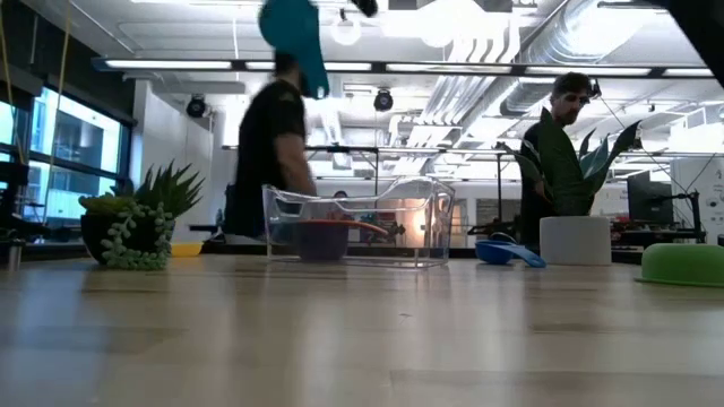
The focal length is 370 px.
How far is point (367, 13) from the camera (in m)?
0.513
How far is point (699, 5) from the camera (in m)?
0.383
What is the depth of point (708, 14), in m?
0.379
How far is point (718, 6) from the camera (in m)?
0.376
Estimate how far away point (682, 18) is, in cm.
40.7
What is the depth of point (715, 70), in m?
0.401
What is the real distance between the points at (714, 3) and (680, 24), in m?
0.036
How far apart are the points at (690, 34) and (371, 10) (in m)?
0.375
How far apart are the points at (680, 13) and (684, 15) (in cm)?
0.6
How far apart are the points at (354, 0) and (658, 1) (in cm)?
37.2
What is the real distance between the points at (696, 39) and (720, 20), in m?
0.029
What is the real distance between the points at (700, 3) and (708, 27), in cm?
2.6
